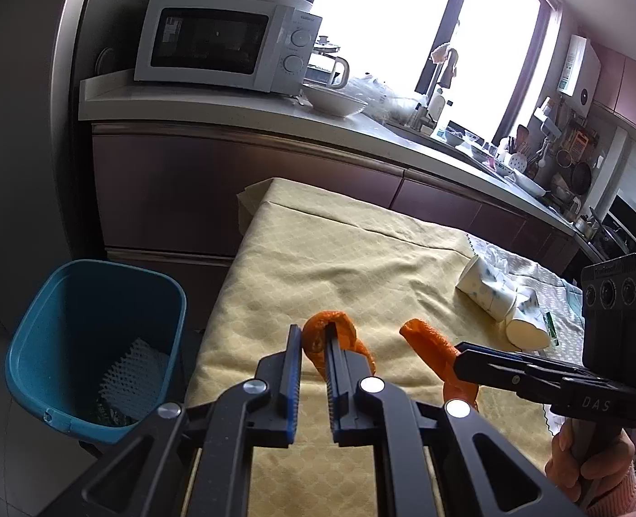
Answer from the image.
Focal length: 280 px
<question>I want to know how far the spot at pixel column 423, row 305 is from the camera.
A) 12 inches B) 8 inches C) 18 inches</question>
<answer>A)</answer>
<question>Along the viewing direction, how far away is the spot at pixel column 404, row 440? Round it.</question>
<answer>2 inches</answer>
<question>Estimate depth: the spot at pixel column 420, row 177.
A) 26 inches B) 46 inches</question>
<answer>A)</answer>
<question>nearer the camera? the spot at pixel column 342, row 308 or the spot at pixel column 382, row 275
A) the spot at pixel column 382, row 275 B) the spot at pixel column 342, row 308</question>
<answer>B)</answer>
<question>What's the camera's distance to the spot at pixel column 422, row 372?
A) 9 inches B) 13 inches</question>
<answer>A)</answer>
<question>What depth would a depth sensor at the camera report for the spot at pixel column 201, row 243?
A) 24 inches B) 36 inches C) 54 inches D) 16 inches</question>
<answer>A)</answer>
